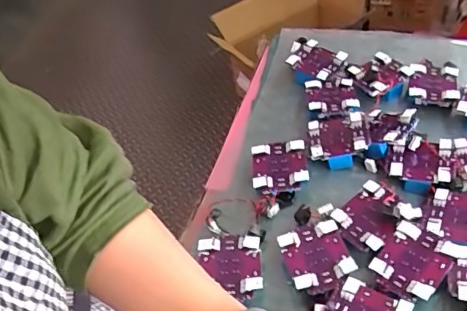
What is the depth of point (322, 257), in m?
0.62
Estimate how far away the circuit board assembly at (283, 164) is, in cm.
72.3
